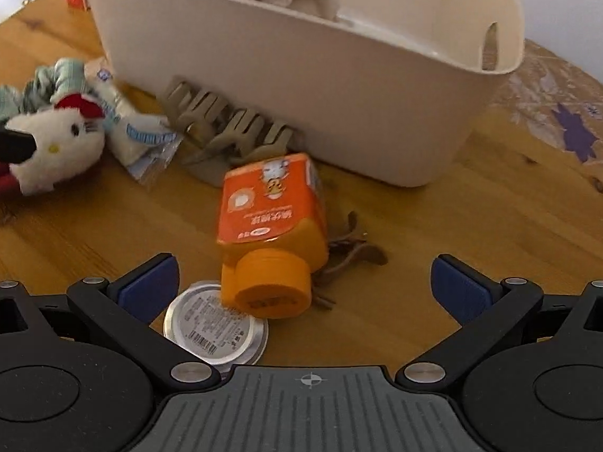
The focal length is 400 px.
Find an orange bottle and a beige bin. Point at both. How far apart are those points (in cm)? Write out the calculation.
Orange bottle: at (273, 239), depth ≈ 17.9 cm
Beige bin: at (382, 91), depth ≈ 19.6 cm
Difference in the image plane ≈ 8.9 cm
Depth difference = 19.6 - 17.9 = 1.7 cm
Distance = √(difference in the image plane² + depth difference²) = √(8.9² + 1.7²) = 9.1 cm
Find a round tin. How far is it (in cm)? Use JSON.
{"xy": [223, 337], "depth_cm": 18.0}
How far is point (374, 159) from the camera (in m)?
0.25
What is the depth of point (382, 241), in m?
0.24
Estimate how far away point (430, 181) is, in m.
0.27
